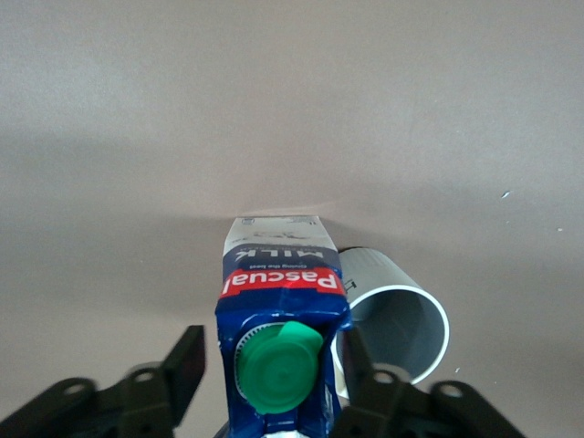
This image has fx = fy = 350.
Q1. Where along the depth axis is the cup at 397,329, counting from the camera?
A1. 29 cm

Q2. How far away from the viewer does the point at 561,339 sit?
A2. 36 cm

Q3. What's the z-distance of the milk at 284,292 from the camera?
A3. 15 cm

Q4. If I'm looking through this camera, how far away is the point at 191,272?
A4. 32 cm

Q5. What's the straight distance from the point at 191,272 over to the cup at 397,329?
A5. 18 cm

